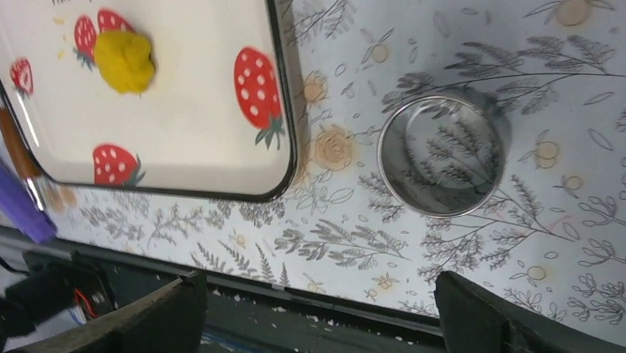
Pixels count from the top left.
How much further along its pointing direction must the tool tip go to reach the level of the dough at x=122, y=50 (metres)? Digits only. 0.189
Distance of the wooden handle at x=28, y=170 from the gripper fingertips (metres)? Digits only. 0.439
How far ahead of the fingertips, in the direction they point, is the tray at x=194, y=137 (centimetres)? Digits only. 17.1
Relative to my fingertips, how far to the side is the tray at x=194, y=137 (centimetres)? left: 9.9
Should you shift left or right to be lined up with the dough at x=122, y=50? left
